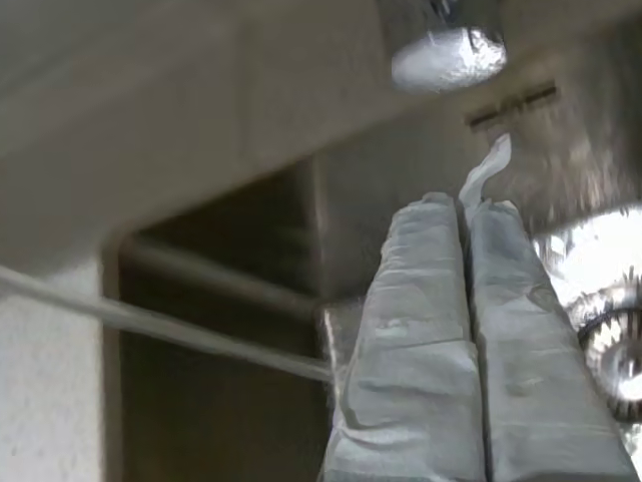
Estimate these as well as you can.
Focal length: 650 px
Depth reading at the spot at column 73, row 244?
41.6 cm.
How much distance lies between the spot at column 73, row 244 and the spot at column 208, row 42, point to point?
14.8 cm.
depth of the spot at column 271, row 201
38.9 cm.
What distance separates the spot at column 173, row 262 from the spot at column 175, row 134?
8.3 cm.
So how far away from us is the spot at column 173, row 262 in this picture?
42.9 cm.
